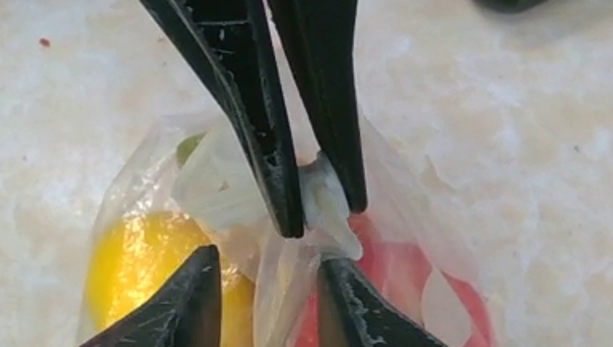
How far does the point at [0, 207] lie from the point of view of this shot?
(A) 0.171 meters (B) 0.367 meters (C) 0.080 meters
(B) 0.367 meters
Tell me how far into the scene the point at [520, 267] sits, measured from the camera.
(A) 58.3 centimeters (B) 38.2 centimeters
(B) 38.2 centimeters
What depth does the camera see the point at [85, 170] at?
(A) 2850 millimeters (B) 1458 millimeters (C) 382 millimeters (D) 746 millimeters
(C) 382 millimeters
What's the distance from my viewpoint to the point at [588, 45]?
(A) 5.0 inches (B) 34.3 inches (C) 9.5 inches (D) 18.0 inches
(D) 18.0 inches
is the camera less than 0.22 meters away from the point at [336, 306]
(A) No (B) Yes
(B) Yes
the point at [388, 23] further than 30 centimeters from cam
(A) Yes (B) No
(A) Yes
